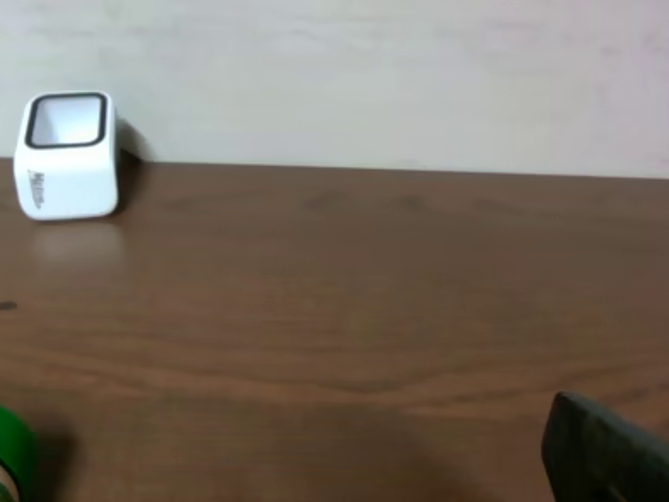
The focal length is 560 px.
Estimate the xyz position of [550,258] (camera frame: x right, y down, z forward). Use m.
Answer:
(0.174, 0.006, 0.480)

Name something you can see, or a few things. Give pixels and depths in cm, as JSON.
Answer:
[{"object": "scanner", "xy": [70, 152], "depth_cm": 45.6}, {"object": "green-lidded jar", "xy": [11, 439], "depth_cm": 22.2}]

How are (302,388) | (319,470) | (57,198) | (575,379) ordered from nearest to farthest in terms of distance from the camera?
(319,470), (302,388), (575,379), (57,198)

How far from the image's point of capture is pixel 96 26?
0.53 metres

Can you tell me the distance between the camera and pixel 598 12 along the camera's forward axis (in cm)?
54.1

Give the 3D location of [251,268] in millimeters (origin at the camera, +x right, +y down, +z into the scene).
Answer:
(-67, 14, 437)

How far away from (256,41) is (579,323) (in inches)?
14.94

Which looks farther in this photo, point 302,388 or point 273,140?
point 273,140

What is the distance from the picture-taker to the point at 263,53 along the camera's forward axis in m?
0.55

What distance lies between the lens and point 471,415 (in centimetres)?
32.6

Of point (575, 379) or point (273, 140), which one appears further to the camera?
point (273, 140)

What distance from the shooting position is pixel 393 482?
11.14 inches

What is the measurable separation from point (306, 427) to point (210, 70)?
391 mm

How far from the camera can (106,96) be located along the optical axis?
513 mm

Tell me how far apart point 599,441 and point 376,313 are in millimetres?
314

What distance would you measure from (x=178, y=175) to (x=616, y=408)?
44.1 cm

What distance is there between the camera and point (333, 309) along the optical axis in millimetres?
399

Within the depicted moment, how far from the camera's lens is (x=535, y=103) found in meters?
0.58
